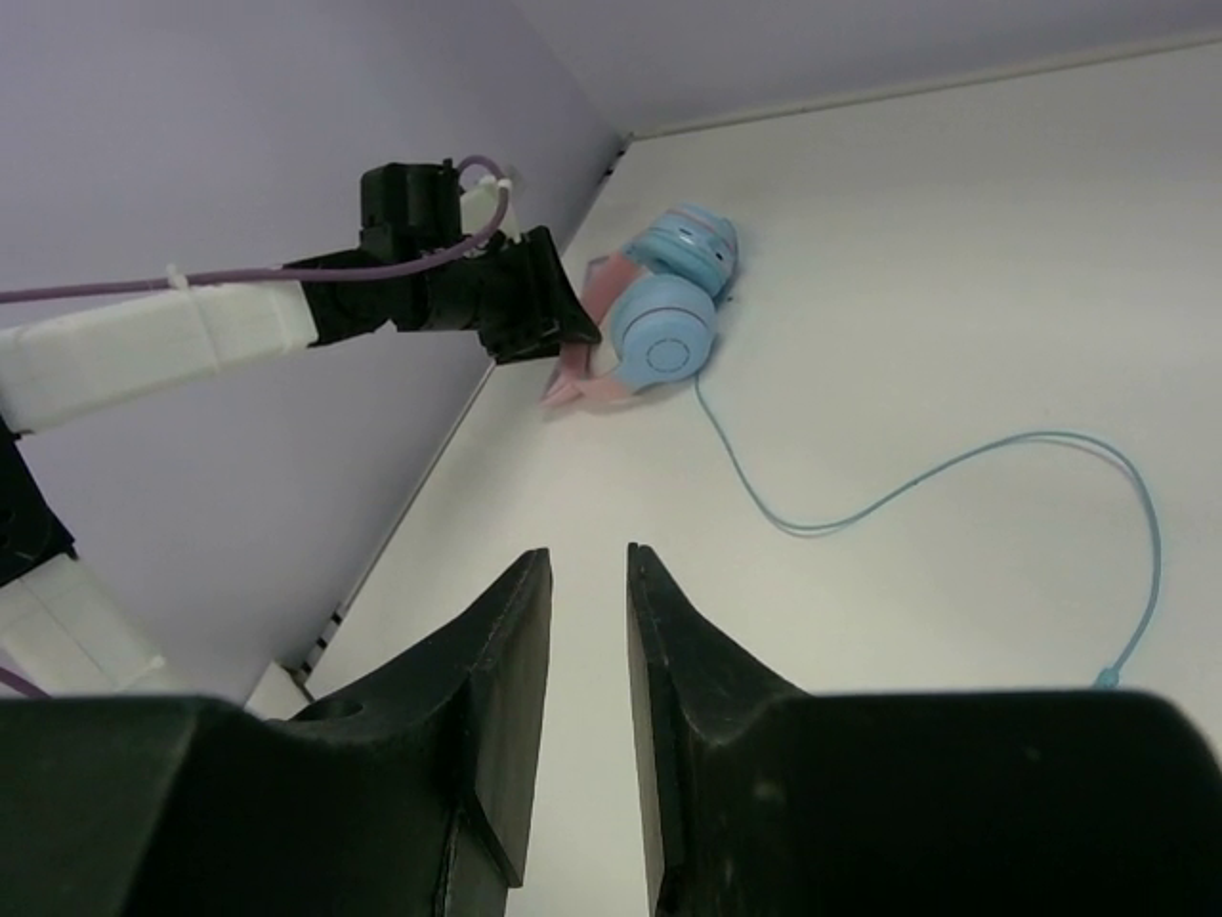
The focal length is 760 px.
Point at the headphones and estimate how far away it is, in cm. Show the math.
Position in the image: (663, 285)
Endpoints: (618, 398), (689, 205)
Size in pixels = √((689 − 618)² + (398 − 205)²) = 206 px
True size ≈ 16.5 cm
Depth = focal length × true size ÷ size in pixels = 760 × 16.5 ÷ 206 = 60.9 cm
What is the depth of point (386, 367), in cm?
80.8
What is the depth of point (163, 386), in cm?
43.8
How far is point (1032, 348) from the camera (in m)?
0.44
